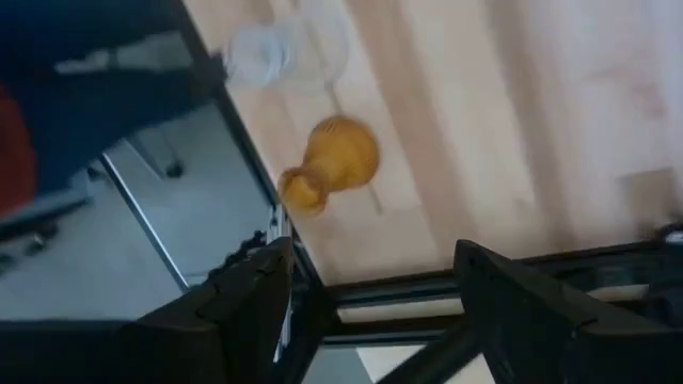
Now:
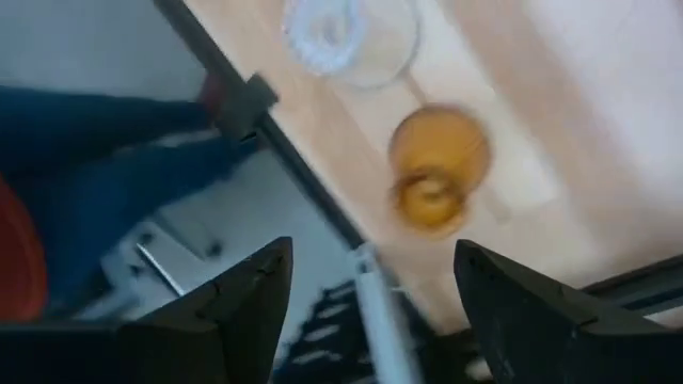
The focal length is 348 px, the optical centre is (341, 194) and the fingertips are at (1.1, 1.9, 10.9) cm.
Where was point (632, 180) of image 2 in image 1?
[464, 206]
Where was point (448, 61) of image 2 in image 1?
[361, 83]
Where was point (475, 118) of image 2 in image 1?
[371, 133]
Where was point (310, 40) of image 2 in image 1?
[245, 59]
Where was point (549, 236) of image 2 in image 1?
[406, 232]
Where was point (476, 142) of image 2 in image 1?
[366, 152]
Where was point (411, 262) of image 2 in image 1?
[306, 225]
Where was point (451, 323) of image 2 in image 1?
[330, 278]
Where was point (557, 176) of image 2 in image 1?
[417, 192]
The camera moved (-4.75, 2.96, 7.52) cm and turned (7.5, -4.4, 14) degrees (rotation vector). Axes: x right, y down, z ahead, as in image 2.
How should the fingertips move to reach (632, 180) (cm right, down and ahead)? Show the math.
Same point in image 1: (464, 206)
Lens distortion: small
Without the rotation = (464, 206) rotated by (-7.5, 4.4, -14) degrees = (501, 218)
Parallax in x = 501 - 632 = -131 px
Pixels from centre = 501 - 341 = 160 px
Depth = (focal length * move right - pixels from centre * move ahead) / parallax = (348 * (-4.75) - 160 * 7.52) / (-131) = (-1653 - 1203.2) / (-131) = -2856.2 / (-131) = 21.8 cm
Right of the camera ≈ 18.5 cm
Down from the camera ≈ -0.9 cm
From the fingertips = (right, down, depth) - fingertips = (18.5, -0.9, 21.8) - (1.1, 1.9, 10.9) = (17.4, -2.8, 10.9) cm
Would closing now pinch that exact spot? no
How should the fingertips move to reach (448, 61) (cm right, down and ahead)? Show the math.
Same point in image 1: (361, 83)
Lens distortion: small
Without the rotation = (361, 83) rotated by (-7.5, 4.4, -14) degrees = (365, 126)
Parallax in x = 365 - 448 = -83 px
Pixels from centre = 365 - 341 = 24 px
Depth = (focal length * move right - pixels from centre * move ahead) / parallax = (348 * (-4.75) - 24 * 7.52) / (-83) = (-1653 - 180.48) / (-83) = -1833.48 / (-83) = 22.1 cm
Right of the camera = (x - centre x) * depth / focal length = (448 - 341) * 22.1 / 348 = 6.8 cm
Down from the camera = (y - centre y) * depth / focal length = (61 - 194) * 22.1 / 348 = -8.4 cm
From the fingertips = (right, down, depth) - fingertips = (6.8, -8.4, 22.1) - (1.1, 1.9, 10.9) = (5.7, -10.3, 11.2) cm
Would closing now pinch that exact spot? no
